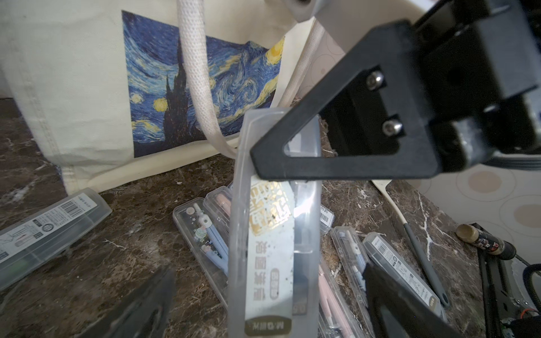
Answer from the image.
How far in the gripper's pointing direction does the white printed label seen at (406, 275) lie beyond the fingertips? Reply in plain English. For the fingertips to be even with the white printed label seen at (406, 275), the arm must advance 13.1 centimetres.
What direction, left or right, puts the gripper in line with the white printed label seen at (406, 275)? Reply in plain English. With respect to the fingers, the white printed label seen at (406, 275) is located on the right.
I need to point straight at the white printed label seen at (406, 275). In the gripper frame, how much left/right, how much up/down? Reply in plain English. To line the gripper up with the white printed label seen at (406, 275) in its own frame, it should move 21.8 centimetres to the right and 18.6 centimetres down.
